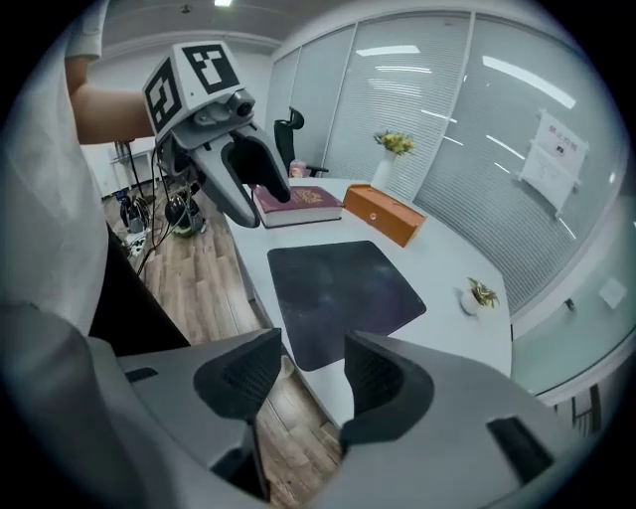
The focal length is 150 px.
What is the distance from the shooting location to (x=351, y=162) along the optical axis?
4.155 feet

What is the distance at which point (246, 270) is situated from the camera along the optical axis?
233 mm

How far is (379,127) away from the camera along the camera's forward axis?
36.81 inches

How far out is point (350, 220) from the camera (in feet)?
1.428

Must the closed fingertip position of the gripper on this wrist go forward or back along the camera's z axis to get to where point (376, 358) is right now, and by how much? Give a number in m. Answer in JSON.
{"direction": "back", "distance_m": 0.044}

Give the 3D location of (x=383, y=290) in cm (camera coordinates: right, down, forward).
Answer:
(12.4, 6.4, 25.6)

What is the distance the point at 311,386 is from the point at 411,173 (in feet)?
4.116

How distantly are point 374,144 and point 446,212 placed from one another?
0.779 m

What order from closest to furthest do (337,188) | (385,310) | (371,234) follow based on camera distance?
1. (385,310)
2. (371,234)
3. (337,188)

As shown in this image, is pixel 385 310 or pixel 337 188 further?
pixel 337 188

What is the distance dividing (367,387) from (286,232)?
1.000 feet

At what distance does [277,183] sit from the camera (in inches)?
7.28

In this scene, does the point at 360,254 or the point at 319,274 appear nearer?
the point at 319,274

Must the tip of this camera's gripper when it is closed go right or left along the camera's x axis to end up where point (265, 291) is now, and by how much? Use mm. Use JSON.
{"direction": "left", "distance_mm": 66}

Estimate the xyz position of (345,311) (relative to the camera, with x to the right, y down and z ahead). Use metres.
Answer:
(0.045, 0.083, 0.213)

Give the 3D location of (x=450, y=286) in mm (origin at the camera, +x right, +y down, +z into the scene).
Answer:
(354, 80, 308)

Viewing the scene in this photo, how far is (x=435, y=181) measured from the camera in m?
0.782

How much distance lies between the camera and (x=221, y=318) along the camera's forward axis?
820mm

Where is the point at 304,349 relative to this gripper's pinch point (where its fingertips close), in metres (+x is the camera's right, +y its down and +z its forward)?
(-0.006, 0.061, 0.059)

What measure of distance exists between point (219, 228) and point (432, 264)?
5.656 feet

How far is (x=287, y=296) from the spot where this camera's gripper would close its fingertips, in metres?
0.112

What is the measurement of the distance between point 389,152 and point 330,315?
89.5 centimetres

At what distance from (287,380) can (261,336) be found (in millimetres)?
893

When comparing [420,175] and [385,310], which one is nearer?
[385,310]

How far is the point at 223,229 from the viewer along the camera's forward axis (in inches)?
55.04

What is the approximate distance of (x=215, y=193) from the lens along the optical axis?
0.121 metres

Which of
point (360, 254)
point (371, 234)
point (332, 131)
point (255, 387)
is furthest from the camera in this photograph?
point (332, 131)
